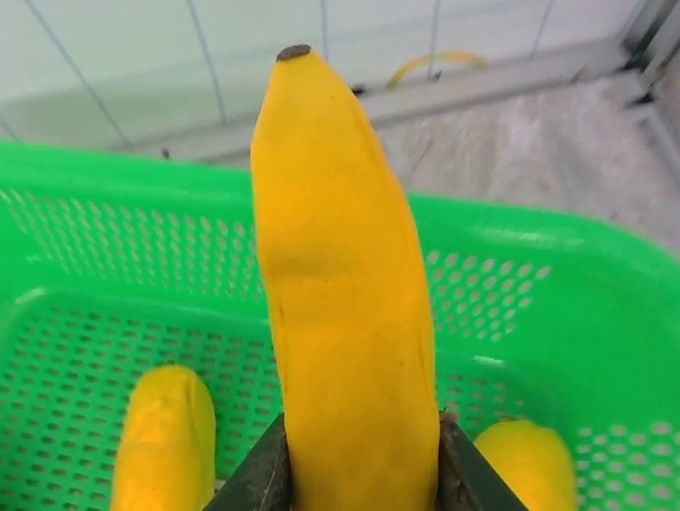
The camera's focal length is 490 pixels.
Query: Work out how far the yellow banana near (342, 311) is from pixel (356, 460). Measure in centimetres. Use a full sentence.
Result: The segment joining the yellow banana near (342, 311) and pixel (356, 460) has a length of 2.2 centimeters.
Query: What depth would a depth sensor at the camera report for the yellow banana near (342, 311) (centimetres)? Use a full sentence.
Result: The distance from the camera to the yellow banana near (342, 311) is 7.4 centimeters.
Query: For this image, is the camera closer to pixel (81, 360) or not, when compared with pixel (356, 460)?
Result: No.
